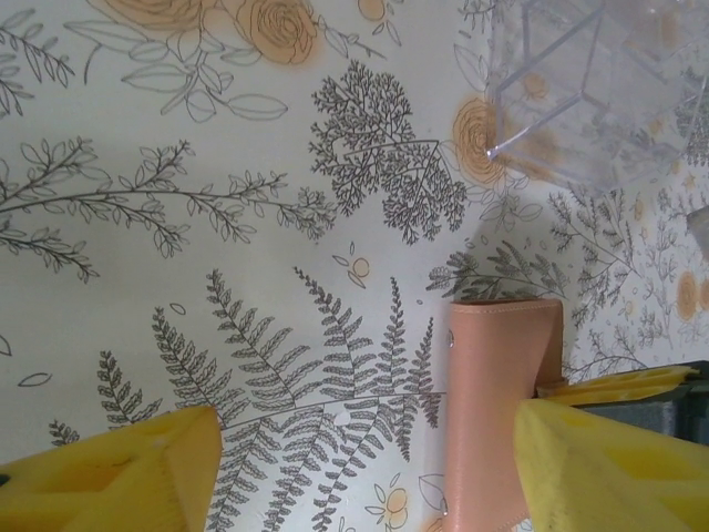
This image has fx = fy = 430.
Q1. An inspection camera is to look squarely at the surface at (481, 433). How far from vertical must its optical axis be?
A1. 8°

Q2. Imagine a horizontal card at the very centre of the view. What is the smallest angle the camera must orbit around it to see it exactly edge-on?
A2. 57°

